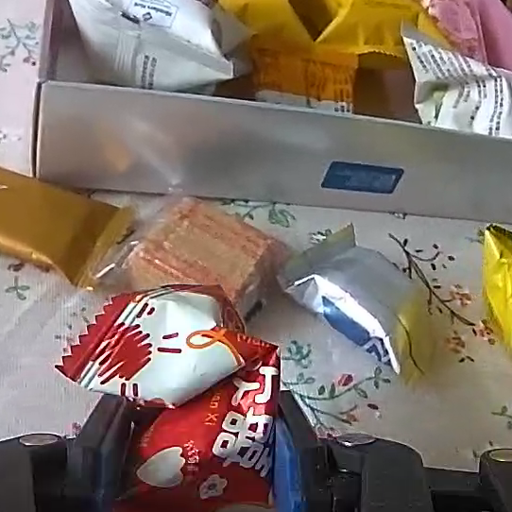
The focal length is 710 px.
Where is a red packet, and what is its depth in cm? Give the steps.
Position in the image: (157, 347)
Opposite edges: (95, 390), (226, 296)
Apparent size = √((226 − 95)² + (390 − 296)²) = 161 px
Physical size ≈ 3.3 cm
Distance = focal length × physical size / apparent size = 710 × 3.3 / 161 = 14.6 cm
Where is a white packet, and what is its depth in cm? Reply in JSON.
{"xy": [467, 95], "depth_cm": 29.3}
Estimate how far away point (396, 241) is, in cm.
27.3
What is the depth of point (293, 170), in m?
0.26
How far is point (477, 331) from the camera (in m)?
0.25
